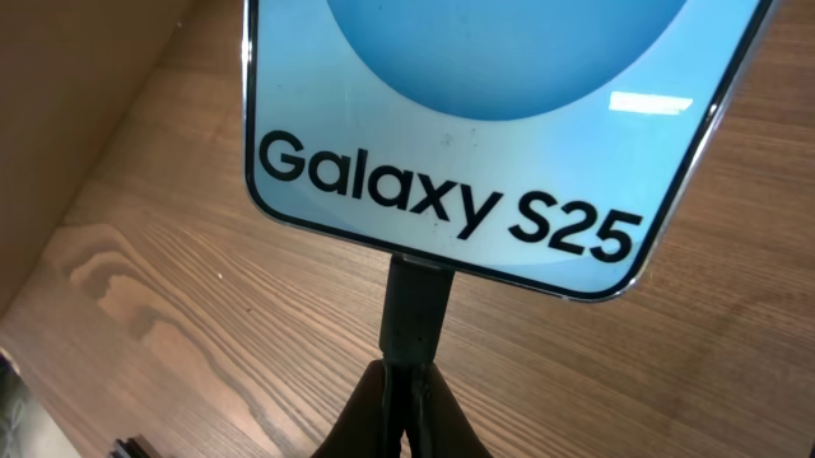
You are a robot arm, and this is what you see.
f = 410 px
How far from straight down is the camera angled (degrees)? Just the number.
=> 32
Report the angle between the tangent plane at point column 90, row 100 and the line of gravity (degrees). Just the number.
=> 4
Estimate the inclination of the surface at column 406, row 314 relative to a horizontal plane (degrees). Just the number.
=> 51
